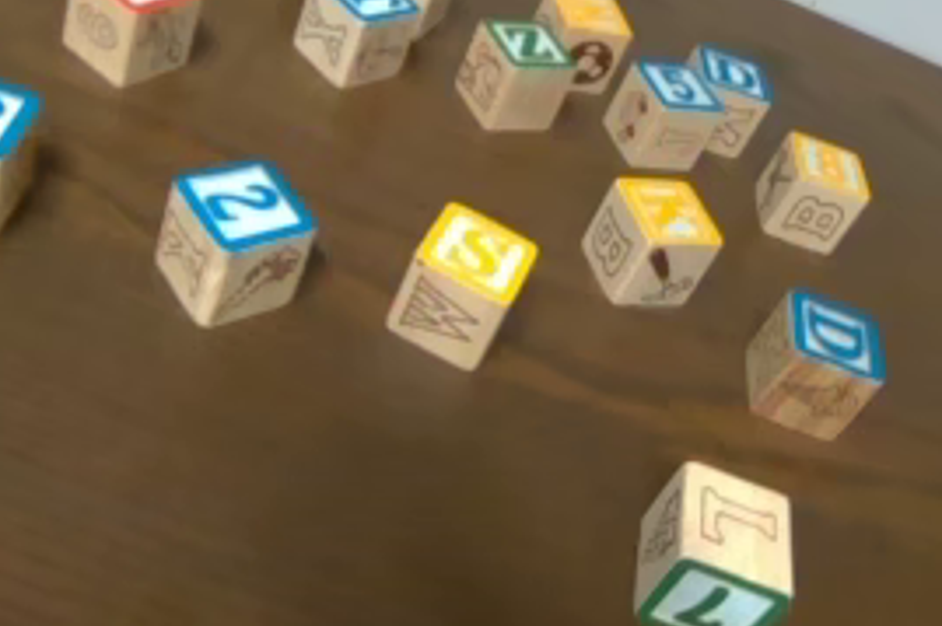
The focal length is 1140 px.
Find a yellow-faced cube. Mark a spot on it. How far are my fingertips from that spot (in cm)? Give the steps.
Where the fingertips would meet: pixel (487, 607), depth ≈ 9.5 cm
Yellow-faced cube: pixel (474, 260), depth ≈ 31.9 cm
Ahead = object depth − fingertip depth = 31.9 − 9.5 = 22.4 cm
Right of the fingertips ≈ -0.4 cm
Down from the fingertips ≈ -1.5 cm
Distance = √(ahead² + right² + down²) = √(22.4² + (-0.4)² + (-1.5)²) = 22.5 cm
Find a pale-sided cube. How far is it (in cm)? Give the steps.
Position in the image: (239, 225)
Edge pixels: (160, 259), (313, 221)
Size in pixels = √((313 − 160)² + (259 − 221)²) = 158 px
Physical size ≈ 4.4 cm
Distance from the camera = focal length × physical size ÷ size in pixels = 1140 × 4.4 ÷ 158 = 31.7 cm
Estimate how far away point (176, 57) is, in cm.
38.2
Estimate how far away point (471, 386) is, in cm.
32.7
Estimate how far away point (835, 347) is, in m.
0.349
